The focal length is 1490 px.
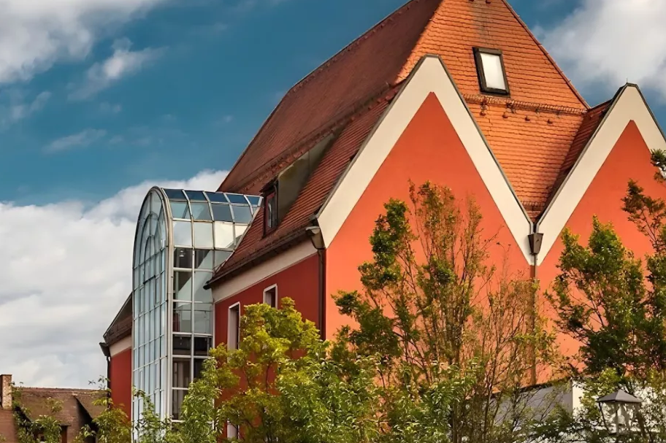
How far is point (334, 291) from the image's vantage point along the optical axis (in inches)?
1456

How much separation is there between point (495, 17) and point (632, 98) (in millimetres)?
5674

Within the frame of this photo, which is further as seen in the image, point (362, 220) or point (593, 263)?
point (362, 220)

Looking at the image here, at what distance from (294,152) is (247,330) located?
12.0 metres

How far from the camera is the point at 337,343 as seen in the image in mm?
29078

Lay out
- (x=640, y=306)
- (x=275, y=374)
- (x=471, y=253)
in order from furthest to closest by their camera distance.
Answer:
(x=275, y=374)
(x=471, y=253)
(x=640, y=306)

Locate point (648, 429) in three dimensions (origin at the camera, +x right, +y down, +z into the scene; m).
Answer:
(5.00, 3.30, 23.48)

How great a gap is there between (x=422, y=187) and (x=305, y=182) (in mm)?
12210

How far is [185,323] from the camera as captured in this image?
44.5 metres

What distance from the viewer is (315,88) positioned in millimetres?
51122

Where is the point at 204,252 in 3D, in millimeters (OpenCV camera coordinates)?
(-3863, 948, 44835)

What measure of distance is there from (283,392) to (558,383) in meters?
5.23

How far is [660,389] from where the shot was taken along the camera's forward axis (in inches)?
916

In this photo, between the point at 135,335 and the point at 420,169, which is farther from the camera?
the point at 135,335

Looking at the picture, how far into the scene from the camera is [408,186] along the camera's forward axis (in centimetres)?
3732

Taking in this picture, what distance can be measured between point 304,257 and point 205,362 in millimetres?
6229

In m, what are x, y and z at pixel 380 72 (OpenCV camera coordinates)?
(1.40, -4.37, 43.78)

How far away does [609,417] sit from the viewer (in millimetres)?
24296

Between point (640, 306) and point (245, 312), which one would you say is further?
point (245, 312)

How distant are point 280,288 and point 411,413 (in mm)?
15200

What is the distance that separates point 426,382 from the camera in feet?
89.0

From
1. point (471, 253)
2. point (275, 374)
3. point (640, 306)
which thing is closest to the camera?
point (640, 306)

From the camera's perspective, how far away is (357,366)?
90.5 feet
